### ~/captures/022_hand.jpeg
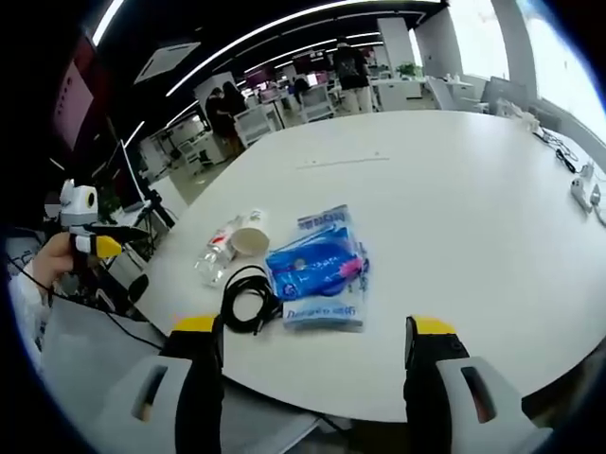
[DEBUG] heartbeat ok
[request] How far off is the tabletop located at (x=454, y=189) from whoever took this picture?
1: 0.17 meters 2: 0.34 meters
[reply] 2
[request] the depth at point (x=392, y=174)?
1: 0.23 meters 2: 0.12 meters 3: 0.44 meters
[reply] 3
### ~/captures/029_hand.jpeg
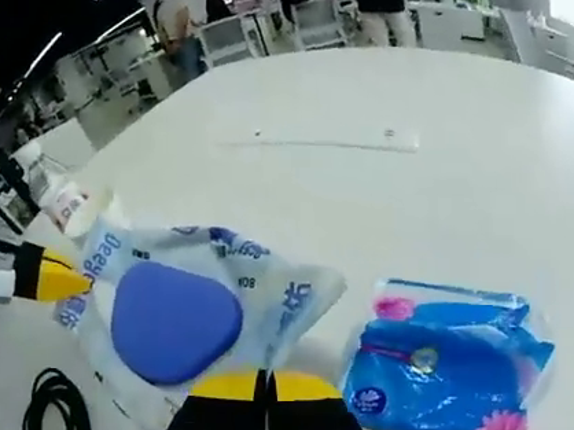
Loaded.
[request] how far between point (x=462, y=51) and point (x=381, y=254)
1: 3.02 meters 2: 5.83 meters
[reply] 1
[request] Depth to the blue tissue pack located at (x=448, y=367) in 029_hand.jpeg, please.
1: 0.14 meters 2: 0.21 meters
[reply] 1
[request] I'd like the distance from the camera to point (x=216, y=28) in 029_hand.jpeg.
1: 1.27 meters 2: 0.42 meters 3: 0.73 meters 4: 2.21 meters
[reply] 4
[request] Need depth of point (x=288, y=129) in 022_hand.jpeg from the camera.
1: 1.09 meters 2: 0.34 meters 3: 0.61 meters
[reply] 1
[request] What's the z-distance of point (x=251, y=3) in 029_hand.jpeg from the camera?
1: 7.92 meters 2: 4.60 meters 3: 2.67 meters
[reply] 3
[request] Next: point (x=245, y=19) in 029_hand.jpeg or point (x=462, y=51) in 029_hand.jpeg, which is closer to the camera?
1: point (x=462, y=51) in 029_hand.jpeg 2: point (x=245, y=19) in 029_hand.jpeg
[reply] 1
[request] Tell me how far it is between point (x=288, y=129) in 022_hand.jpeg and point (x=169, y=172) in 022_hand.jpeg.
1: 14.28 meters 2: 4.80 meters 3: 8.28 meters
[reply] 2
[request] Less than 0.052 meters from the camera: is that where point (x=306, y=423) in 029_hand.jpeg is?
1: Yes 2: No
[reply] 2
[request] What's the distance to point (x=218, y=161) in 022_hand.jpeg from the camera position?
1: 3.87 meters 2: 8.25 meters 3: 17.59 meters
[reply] 1
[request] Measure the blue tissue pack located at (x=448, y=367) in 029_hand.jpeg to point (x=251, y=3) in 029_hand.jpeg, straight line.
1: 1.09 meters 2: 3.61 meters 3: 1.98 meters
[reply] 2
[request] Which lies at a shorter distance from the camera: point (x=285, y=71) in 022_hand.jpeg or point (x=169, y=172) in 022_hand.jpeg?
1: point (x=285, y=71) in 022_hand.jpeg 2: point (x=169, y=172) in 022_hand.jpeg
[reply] 1
